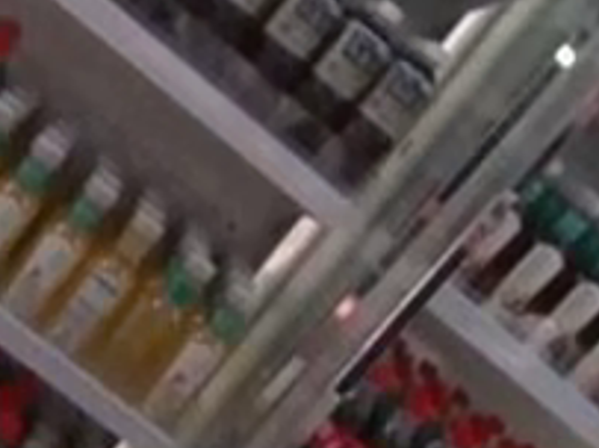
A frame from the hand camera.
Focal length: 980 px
(1) Using depth, how far is the point at x=509, y=36 from the point at x=385, y=225? Measure in centimeters.
Solution: 25.7 cm
(2) Range to the point at x=509, y=36? Measure in centimeters.
Solution: 119.4 cm
(3) How far is the point at x=385, y=225 from me, looking through this camera? Measure in centimeters.
Solution: 113.6 cm
(4) For the log: distance between the point at x=222, y=193 and the point at x=202, y=364? Measure in centimeters.
Solution: 37.5 cm
(5) Is the point at x=435, y=51 more remote from the camera than the point at x=222, y=193?
Solution: no
(6) Say how far the point at x=435, y=51 is from the point at x=140, y=405. Measure in centimeters.
Solution: 54.5 cm
(7) Find the depth of the point at x=140, y=405. Measure in centimeters.
Solution: 117.5 cm
(8) depth of the point at x=205, y=254
Measure in centimeters.
Solution: 121.4 cm
